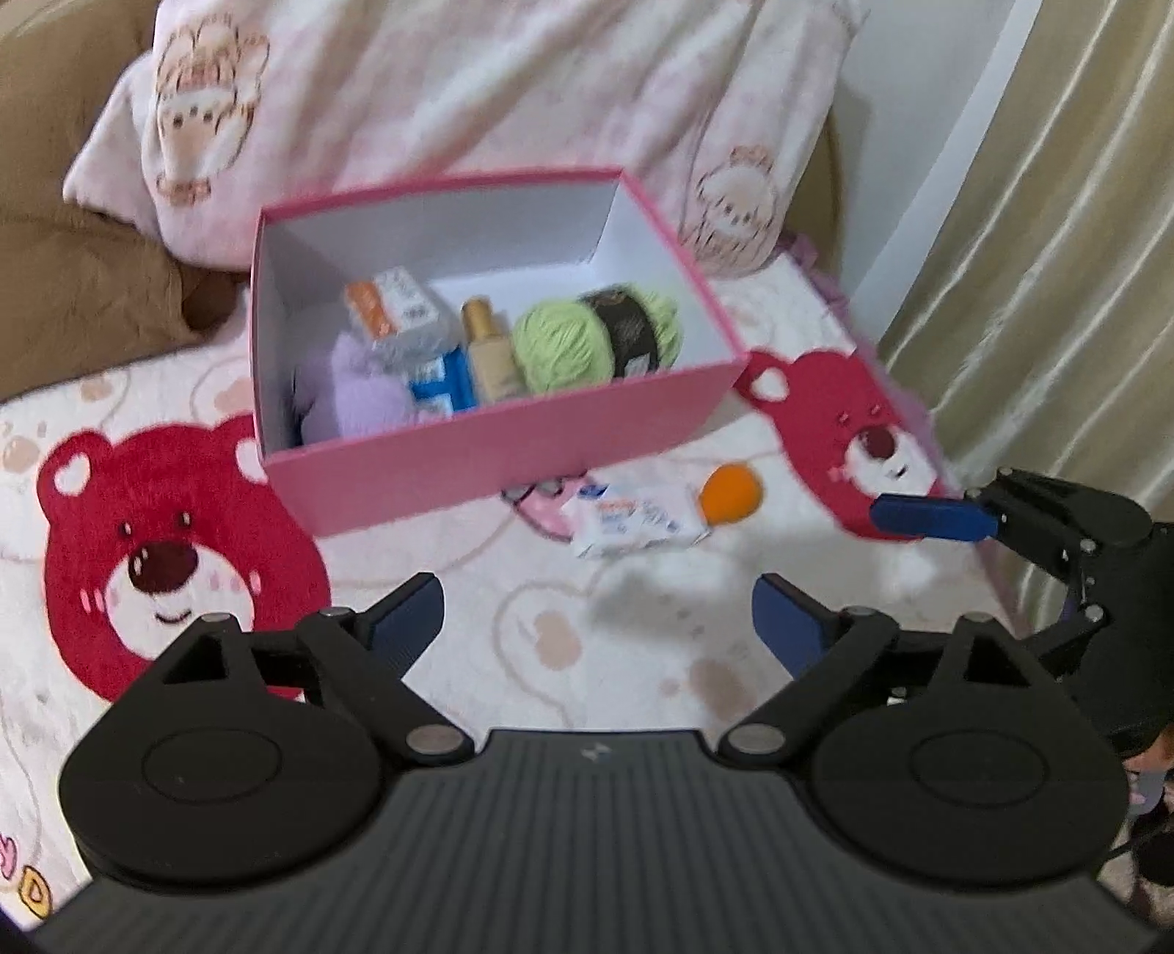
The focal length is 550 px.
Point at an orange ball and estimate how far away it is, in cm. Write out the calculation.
Location: (726, 495)
Opposite edges: (700, 507), (761, 479)
Size in the image = √((761 − 700)² + (507 − 479)²) = 67 px
Physical size ≈ 4.7 cm
Depth = focal length × physical size / size in the image = 550 × 4.7 / 67 = 38.6 cm
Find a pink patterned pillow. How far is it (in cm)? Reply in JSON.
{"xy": [439, 96], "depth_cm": 33.1}
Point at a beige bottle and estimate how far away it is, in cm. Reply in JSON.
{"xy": [491, 352], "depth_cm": 37.2}
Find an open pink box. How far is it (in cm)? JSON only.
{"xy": [513, 448], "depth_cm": 30.7}
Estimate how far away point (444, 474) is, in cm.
30.1
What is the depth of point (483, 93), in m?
0.339
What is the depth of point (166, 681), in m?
0.061
